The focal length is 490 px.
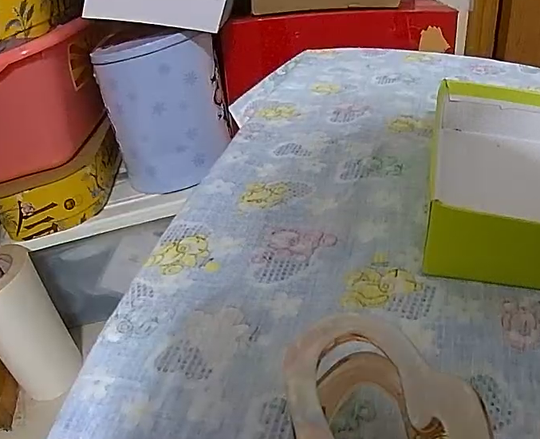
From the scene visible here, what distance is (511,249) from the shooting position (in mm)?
166

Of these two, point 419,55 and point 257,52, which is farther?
point 257,52

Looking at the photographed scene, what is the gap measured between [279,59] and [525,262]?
67.7 cm

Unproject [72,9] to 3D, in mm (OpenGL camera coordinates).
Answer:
(-332, 352, -706)

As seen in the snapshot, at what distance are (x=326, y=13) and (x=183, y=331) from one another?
0.684 metres

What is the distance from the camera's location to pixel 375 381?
0.421ft

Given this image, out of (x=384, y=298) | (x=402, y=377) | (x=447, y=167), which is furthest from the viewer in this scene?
(x=447, y=167)

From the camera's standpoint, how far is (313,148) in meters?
0.285

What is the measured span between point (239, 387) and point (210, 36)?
674 millimetres

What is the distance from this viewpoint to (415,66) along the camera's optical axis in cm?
40.7

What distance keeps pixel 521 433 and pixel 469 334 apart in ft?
0.139

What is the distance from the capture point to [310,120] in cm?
32.0

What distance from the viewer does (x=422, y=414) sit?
0.336 ft

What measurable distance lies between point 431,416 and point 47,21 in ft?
2.528

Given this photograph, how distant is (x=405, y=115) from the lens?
31.6cm

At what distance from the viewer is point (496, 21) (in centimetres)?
88.3

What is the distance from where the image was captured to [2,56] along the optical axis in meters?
0.611

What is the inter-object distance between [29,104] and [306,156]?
562mm

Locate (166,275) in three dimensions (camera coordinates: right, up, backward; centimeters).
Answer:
(-4.4, -2.2, -20.4)

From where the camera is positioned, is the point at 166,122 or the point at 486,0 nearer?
the point at 166,122

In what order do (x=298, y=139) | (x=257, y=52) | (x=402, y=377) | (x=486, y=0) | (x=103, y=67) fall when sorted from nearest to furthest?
(x=402, y=377) < (x=298, y=139) < (x=103, y=67) < (x=257, y=52) < (x=486, y=0)

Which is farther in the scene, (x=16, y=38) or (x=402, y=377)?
(x=16, y=38)

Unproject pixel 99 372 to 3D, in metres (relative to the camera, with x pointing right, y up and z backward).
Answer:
(-0.064, -0.051, -0.165)
